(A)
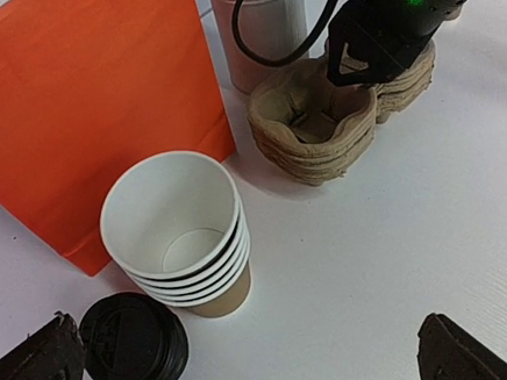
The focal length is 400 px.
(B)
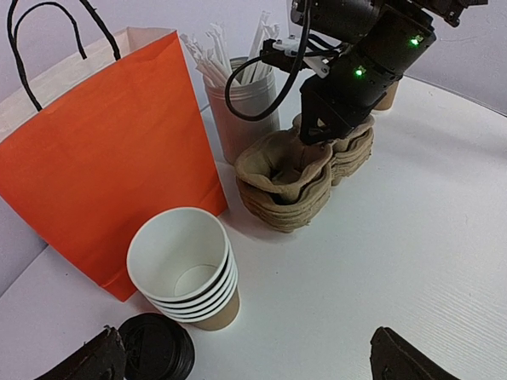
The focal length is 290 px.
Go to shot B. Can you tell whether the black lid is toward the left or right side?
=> left
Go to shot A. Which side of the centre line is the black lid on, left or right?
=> left
